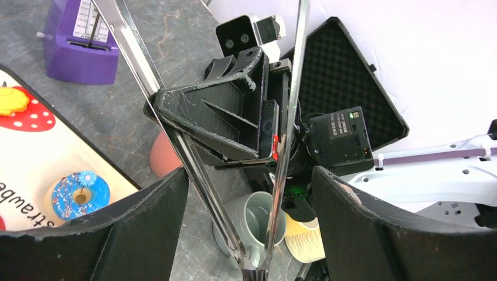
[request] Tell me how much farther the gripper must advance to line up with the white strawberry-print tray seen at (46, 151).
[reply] 0.120 m
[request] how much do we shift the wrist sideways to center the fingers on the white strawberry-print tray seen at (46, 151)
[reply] left: 0.269 m
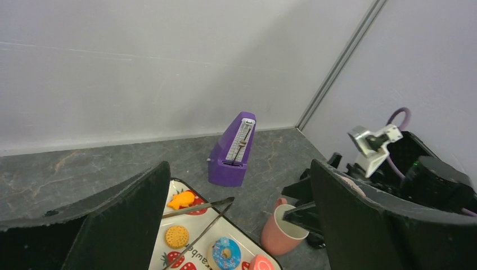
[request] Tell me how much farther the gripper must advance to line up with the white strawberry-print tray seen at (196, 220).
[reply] 0.119 m
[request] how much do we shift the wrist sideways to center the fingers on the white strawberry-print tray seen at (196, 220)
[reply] left: 0.101 m
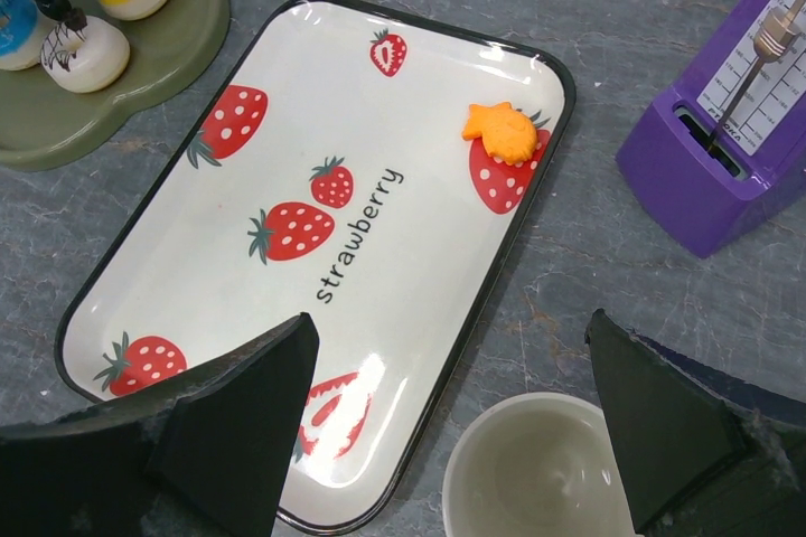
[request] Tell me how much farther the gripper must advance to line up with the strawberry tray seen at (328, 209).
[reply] 0.174 m
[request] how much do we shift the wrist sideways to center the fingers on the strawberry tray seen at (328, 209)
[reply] left: 0.091 m
